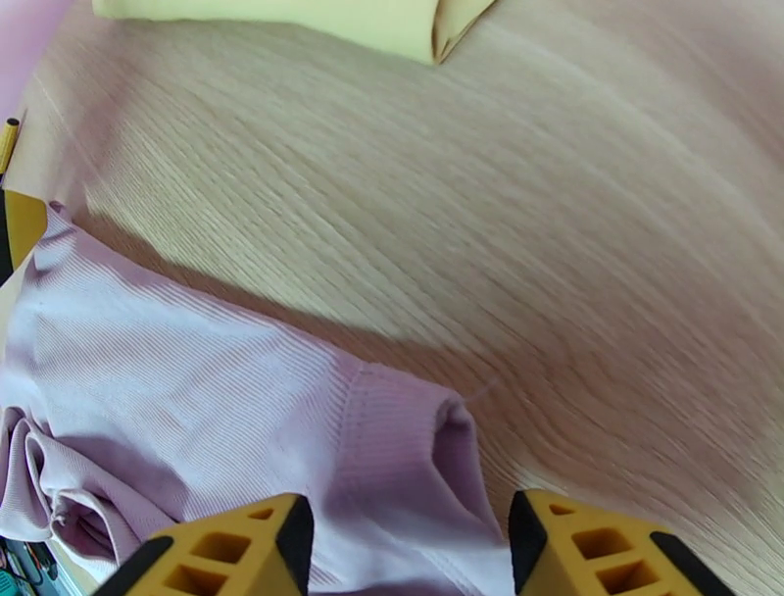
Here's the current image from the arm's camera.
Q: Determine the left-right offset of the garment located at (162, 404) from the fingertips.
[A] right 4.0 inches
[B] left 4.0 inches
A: B
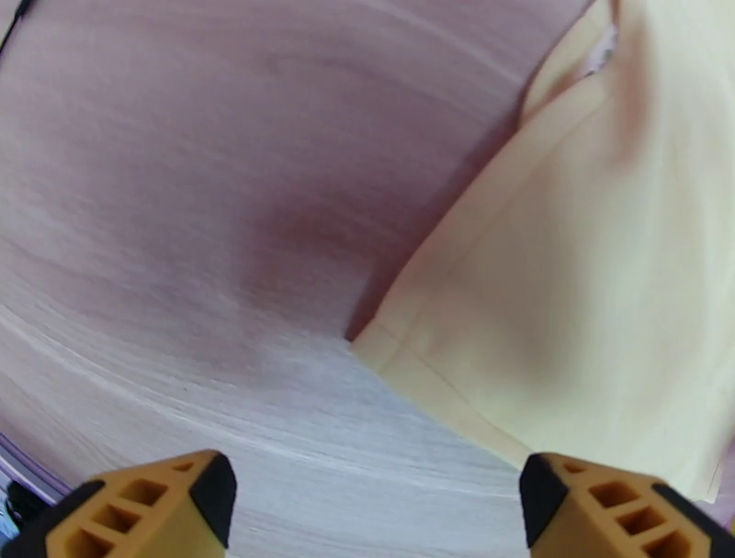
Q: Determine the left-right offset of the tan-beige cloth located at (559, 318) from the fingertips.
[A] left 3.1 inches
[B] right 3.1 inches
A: B
